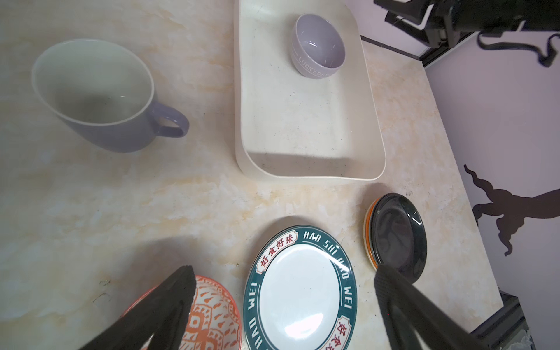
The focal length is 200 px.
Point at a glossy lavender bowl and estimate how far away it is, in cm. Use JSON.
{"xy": [318, 52], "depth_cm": 41.4}
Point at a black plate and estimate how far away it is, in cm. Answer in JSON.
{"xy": [397, 236], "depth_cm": 37.6}
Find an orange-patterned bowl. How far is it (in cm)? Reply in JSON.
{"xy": [213, 331], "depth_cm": 23.4}
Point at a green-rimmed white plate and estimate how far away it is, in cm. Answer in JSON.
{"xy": [300, 298], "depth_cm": 29.4}
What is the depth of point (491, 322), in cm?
46.4
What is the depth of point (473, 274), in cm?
48.5
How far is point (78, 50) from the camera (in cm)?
18.6
